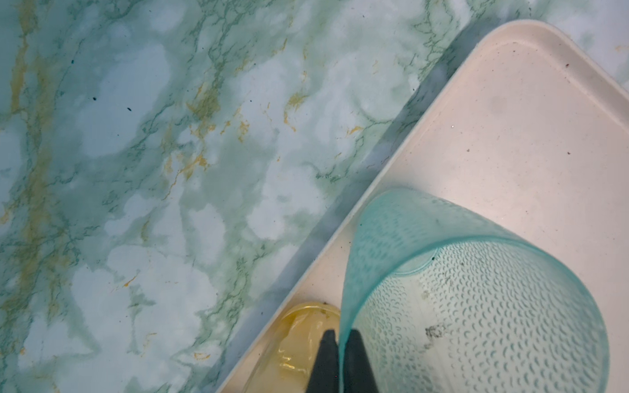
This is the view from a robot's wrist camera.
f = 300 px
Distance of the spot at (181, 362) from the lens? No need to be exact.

About 24 cm

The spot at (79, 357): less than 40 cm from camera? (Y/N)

Y

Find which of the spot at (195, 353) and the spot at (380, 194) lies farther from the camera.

The spot at (195, 353)

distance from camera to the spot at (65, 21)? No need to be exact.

About 20 cm

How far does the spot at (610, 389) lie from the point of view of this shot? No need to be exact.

About 21 cm

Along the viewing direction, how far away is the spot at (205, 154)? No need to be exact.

About 21 cm

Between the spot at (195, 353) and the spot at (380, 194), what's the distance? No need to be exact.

About 18 cm

